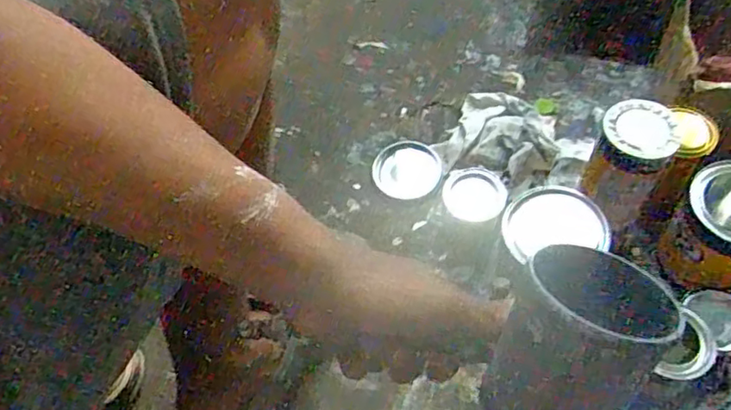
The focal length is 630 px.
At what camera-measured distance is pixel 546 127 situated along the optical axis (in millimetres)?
866

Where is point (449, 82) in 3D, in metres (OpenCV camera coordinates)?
(0.126, -0.184, 0.938)

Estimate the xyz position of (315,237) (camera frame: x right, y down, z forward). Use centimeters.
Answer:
(-2.7, 1.7, 33.7)

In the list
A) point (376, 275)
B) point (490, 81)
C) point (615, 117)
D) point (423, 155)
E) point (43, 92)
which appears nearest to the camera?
point (43, 92)

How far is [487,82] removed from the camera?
0.929 m

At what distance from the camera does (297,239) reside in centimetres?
33.5

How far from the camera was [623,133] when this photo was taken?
61.5 centimetres

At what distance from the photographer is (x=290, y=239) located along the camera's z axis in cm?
33.4

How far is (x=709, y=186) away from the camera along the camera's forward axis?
65.8 centimetres

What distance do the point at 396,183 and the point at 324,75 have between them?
24.7 cm

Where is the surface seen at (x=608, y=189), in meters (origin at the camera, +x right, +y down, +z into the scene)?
(0.262, -0.017, 0.676)

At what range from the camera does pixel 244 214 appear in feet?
1.061

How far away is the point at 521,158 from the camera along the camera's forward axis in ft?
2.620

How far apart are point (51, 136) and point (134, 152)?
0.120ft

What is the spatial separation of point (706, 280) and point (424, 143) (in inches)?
14.90

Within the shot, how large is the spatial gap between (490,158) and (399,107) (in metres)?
0.167

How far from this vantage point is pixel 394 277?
13.73 inches

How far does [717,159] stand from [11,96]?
0.664 meters

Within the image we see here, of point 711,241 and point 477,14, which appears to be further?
point 477,14

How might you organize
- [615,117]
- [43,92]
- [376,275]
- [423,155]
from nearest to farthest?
[43,92] < [376,275] < [615,117] < [423,155]

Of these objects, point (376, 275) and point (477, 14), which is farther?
point (477, 14)

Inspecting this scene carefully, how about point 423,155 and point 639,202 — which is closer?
point 639,202

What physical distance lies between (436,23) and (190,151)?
778 millimetres
